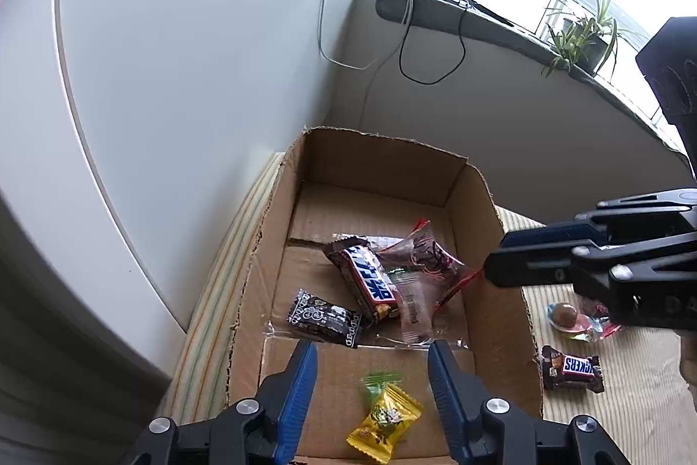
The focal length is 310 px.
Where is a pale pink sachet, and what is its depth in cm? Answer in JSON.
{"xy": [415, 309], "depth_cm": 22.2}
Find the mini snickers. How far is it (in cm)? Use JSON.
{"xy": [572, 366], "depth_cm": 22.9}
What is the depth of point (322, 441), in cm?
17.1
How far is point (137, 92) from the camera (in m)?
0.09
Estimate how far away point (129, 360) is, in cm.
12.4
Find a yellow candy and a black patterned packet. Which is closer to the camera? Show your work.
Yellow candy: at (385, 424), depth ≈ 17.4 cm
Black patterned packet: at (324, 319), depth ≈ 21.1 cm
Comparison: 17.4 < 21.1
Closer to the camera: yellow candy
